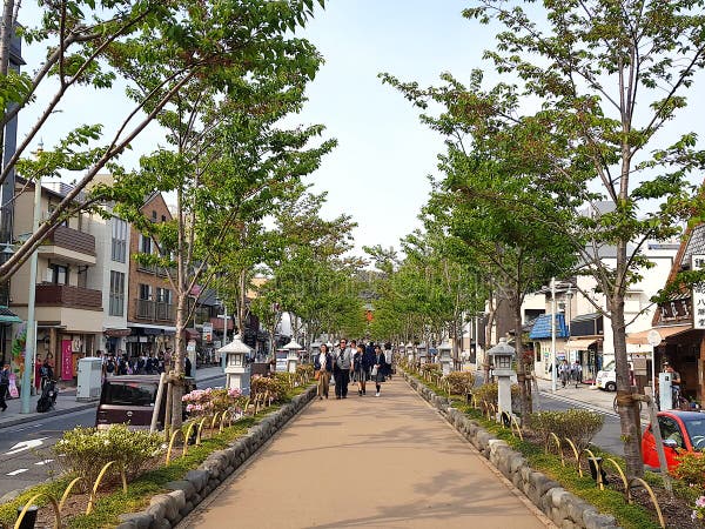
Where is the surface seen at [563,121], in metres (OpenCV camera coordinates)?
(2.94, -1.99, 9.75)

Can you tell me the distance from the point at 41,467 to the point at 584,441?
9414mm

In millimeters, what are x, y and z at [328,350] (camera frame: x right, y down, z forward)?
(-868, 3115, 25256)

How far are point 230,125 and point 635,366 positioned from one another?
9249 mm

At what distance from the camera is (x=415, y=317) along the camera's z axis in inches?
1811

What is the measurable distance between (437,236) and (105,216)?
633 inches

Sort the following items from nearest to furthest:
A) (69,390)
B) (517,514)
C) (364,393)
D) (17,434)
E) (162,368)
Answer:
(517,514)
(17,434)
(364,393)
(69,390)
(162,368)

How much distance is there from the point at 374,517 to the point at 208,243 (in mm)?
7185

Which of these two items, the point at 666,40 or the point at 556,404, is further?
the point at 556,404

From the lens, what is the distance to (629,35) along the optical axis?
9.76 m

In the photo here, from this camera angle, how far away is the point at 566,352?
4644cm

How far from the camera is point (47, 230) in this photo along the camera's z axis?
21.0 feet

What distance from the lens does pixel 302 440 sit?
14.2m

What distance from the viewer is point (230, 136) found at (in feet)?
42.8

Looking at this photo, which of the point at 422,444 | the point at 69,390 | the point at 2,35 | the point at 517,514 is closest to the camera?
the point at 2,35

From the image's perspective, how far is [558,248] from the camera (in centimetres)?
1255

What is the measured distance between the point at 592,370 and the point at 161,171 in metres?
37.0

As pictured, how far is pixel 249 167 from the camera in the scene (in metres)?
13.4

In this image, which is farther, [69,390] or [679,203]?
[69,390]

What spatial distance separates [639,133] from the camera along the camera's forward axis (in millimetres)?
9225

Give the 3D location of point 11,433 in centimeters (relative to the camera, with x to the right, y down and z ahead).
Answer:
(-879, 434, 1809)

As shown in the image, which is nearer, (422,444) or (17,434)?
(422,444)

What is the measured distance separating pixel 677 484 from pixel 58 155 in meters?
7.51
